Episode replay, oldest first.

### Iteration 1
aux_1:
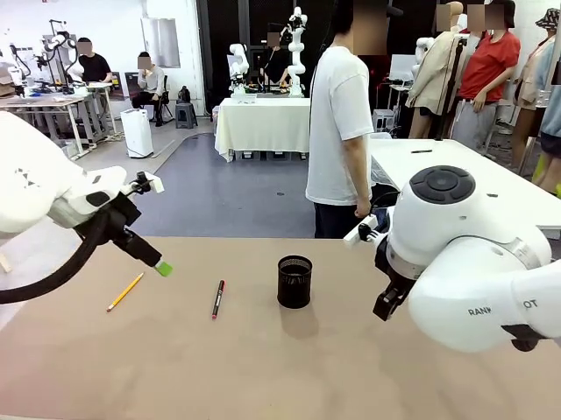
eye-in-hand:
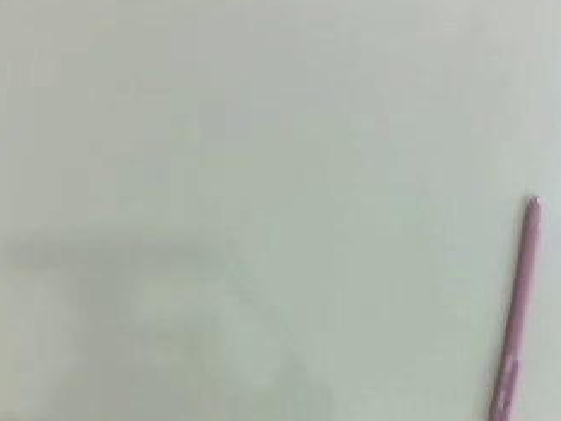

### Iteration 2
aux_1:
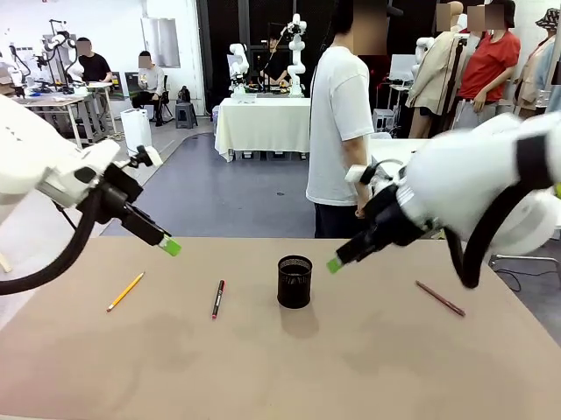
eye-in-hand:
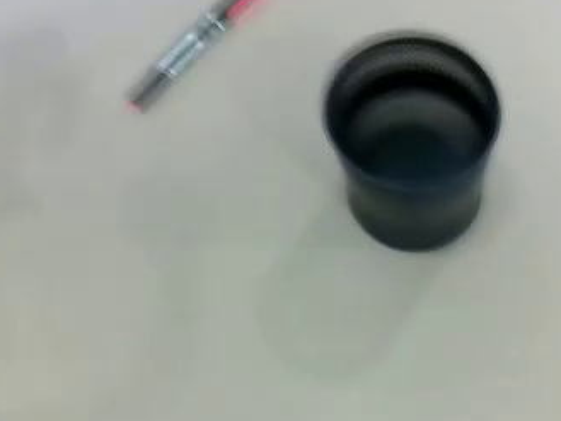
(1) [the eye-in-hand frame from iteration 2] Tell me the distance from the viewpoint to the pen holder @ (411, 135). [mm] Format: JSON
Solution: {"value_mm": 327}
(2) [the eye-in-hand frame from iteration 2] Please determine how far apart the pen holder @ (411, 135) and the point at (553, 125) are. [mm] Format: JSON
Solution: {"value_mm": 112}
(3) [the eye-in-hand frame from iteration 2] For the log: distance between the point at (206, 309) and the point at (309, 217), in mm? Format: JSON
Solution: {"value_mm": 85}
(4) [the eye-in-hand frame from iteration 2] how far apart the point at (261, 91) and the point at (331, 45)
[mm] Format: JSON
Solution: {"value_mm": 58}
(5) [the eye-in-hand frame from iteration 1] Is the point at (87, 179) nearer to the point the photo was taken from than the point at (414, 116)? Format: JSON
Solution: {"value": true}
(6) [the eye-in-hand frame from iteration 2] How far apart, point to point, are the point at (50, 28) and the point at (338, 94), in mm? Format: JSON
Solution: {"value_mm": 303}
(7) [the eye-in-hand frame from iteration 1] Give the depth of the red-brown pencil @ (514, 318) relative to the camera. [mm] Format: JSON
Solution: {"value_mm": 343}
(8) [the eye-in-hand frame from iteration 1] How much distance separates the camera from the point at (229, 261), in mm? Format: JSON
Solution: {"value_mm": 271}
